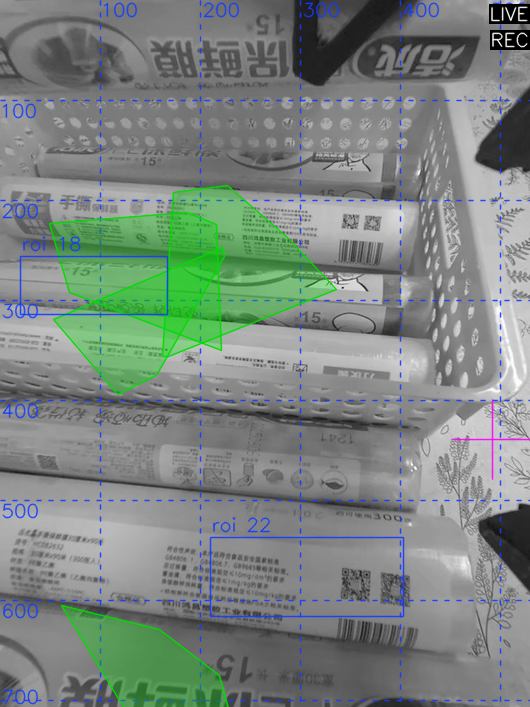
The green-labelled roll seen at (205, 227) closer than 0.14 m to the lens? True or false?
False.
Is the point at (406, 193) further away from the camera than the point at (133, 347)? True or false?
True.
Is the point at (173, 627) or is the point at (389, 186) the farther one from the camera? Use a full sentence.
Measured from the camera, the farther of the point at (173, 627) and the point at (389, 186) is the point at (389, 186).
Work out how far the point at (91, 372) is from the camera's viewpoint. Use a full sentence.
The point at (91, 372) is at a depth of 0.163 m.
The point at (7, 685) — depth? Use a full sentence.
The range from the camera to the point at (7, 685) is 0.142 m.
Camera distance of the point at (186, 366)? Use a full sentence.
From the viewpoint of this photo, the point at (186, 366) is 0.150 m away.
